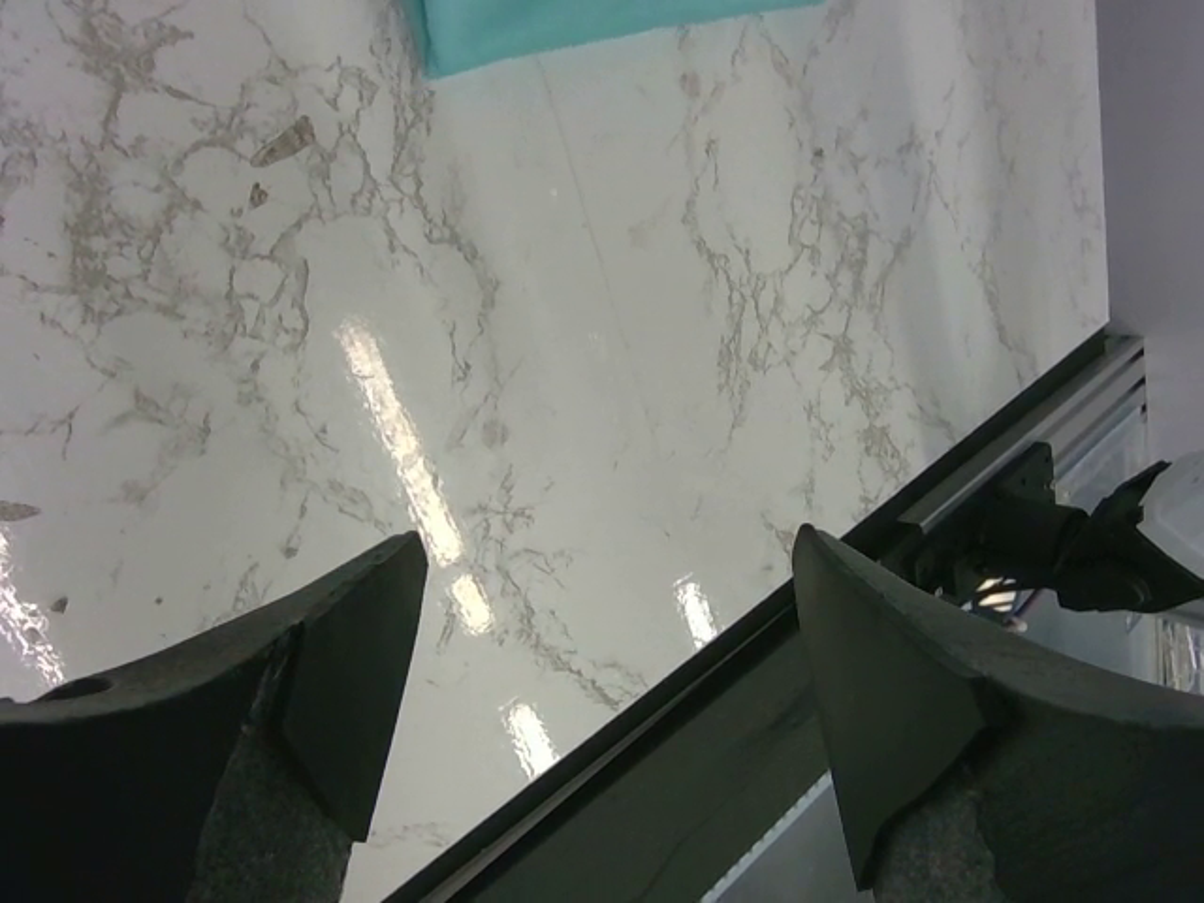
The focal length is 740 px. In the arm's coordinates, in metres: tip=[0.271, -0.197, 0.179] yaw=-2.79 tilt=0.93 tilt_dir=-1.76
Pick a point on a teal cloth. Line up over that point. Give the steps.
Teal cloth: pixel (461, 36)
Going straight down, the gripper lands at: (363, 461)
Offset right in the picture ~ 0.036 m
Offset up in the picture ~ 0.159 m
Picture right, in the arm's axes = (cos(yaw), sin(yaw)) = (cos(-2.79), sin(-2.79)) = (-0.939, -0.344)
Picture up, in the arm's axes = (-sin(yaw), cos(yaw)) = (0.344, -0.939)
Move = offset right * picture right + offset up * picture up = 0.036 * (-0.939, -0.344) + 0.159 * (0.344, -0.939) = (0.021, -0.162) m
New position = tip + move = (0.271, -0.197) + (0.021, -0.162) = (0.292, -0.359) m
Length of the move = sqrt(0.021**2 + (-0.162)**2) = 0.163 m
Lined up already (within 0.02 m)? 0.163 >= 0.02, so no
